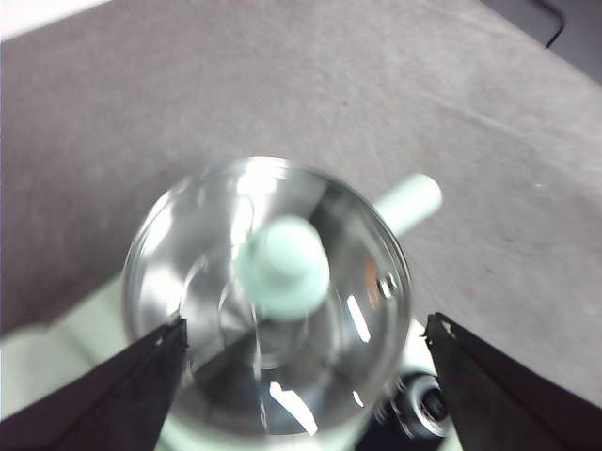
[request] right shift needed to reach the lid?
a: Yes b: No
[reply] b: No
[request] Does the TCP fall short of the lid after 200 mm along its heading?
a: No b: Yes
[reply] a: No
